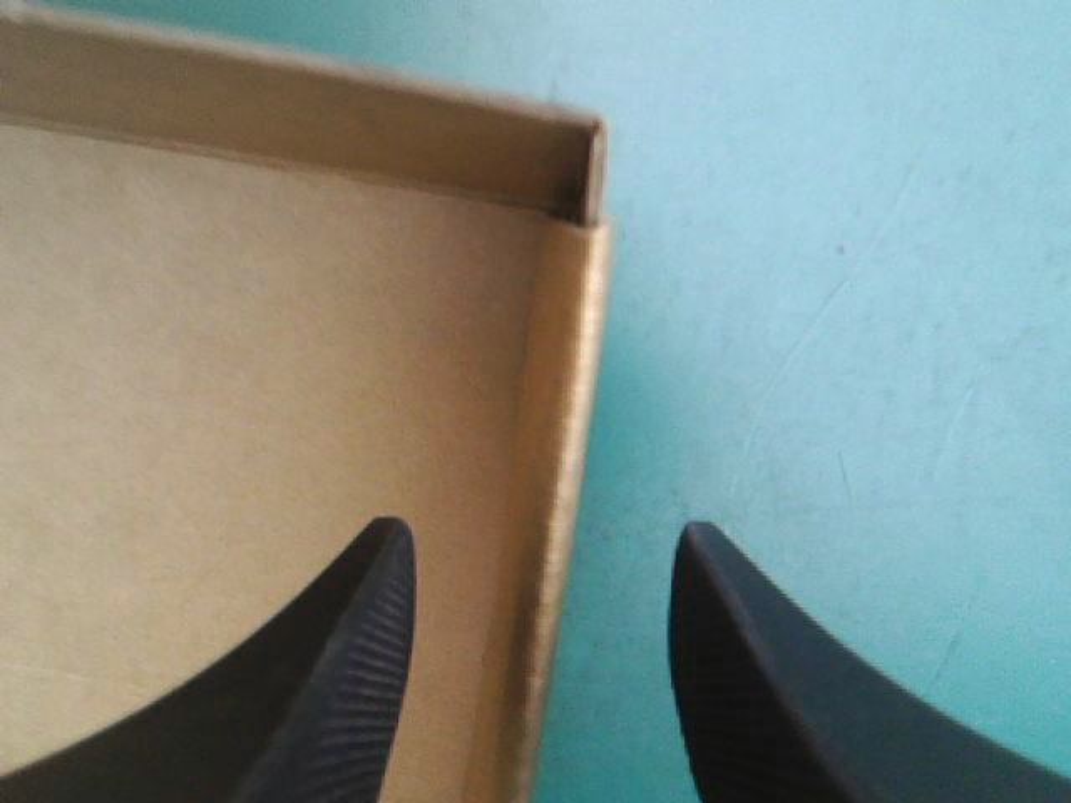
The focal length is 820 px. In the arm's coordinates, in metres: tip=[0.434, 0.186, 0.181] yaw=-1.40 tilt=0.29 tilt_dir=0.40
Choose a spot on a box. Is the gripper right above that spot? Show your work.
Box: at (303, 285)
Spot straight below the gripper: (560, 460)
Gap right in the image ≈ -0.065 m
Gap up in the image ≈ 0.043 m
Image right, in the arm's axes = (cos(yaw), sin(yaw)) = (cos(-1.40), sin(-1.40)) = (0.170, -0.985)
Image up, in the arm's axes = (-sin(yaw), cos(yaw)) = (0.985, 0.170)
Move = gap right × image right + gap up × image up = -0.065 × (0.170, -0.985) + 0.043 × (0.985, 0.170) = (0.031, 0.071) m
Goal = tip + move = (0.434, 0.186) + (0.031, 0.071) = (0.465, 0.257) m
Length of the move = √(0.031² + 0.071²) = 0.077 m
Lined up (within 0.02 m)? 0.077 ≥ 0.02, so no
